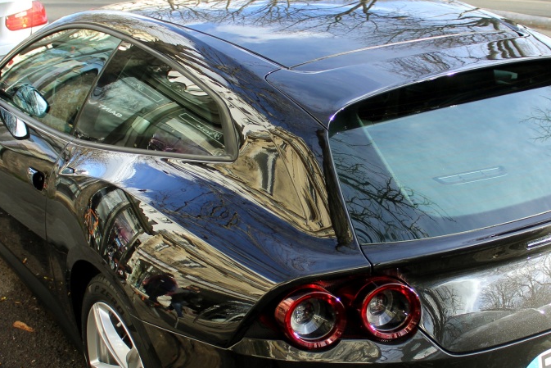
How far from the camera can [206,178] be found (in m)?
2.68

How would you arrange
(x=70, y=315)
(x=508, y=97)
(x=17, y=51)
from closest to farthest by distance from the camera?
(x=508, y=97), (x=70, y=315), (x=17, y=51)

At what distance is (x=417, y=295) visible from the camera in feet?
7.11

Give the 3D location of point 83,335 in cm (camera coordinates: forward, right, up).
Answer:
(319, -72, -57)

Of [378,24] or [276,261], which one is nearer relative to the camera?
[276,261]

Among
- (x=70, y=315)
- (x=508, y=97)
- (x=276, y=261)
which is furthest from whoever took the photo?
(x=70, y=315)

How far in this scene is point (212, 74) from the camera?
288cm

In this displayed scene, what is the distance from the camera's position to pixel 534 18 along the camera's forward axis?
1315 cm

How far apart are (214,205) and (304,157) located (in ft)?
1.11

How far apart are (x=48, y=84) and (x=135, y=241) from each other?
148 centimetres

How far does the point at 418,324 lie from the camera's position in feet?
7.10

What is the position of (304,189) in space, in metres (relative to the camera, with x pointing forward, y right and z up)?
(2.37, 0.08, -0.02)

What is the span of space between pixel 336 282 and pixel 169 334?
59cm

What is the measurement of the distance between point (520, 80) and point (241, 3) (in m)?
1.28

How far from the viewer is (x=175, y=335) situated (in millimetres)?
2447

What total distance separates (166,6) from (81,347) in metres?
1.46

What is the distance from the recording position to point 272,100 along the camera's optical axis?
2628mm

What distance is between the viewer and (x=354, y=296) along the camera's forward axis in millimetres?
2172

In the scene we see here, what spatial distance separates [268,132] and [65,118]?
135 cm

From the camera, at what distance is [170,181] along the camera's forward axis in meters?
2.76

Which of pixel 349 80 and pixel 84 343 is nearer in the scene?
pixel 349 80

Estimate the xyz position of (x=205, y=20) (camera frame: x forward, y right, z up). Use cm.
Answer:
(332, -27, 63)

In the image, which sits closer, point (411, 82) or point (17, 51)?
point (411, 82)
